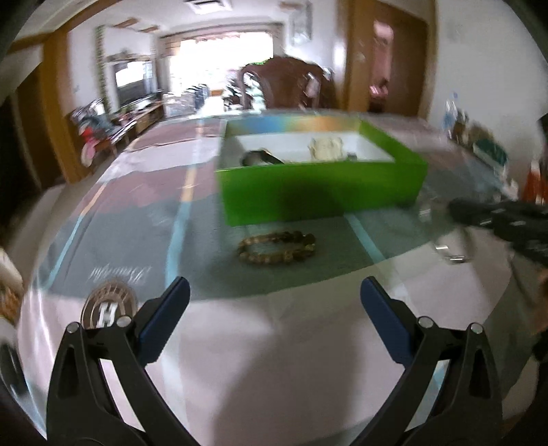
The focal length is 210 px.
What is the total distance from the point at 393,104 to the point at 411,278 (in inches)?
139.03

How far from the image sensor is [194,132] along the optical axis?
1.672ft

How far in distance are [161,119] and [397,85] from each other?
15.214 ft

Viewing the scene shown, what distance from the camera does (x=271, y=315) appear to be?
0.158 metres

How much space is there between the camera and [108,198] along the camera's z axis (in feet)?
0.932

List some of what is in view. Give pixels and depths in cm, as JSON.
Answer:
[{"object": "round printed logo", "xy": [110, 306], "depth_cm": 14.6}, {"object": "box", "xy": [318, 192], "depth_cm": 22.4}]

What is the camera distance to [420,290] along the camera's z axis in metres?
0.166

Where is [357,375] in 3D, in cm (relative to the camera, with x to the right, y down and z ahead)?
(6.2, 11.7, 11.5)

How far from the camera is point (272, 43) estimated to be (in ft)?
13.899

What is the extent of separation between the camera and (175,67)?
407.7 centimetres

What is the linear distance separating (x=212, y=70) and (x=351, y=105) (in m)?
4.421

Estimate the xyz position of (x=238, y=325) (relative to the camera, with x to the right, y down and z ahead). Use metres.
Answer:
(-0.028, 0.085, 0.150)

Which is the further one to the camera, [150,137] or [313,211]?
[150,137]

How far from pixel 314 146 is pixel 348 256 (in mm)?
238

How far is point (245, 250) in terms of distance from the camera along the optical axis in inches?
8.19

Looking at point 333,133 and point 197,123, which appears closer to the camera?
point 333,133

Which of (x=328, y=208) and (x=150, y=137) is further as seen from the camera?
(x=150, y=137)

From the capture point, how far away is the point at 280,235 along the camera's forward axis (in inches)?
8.65
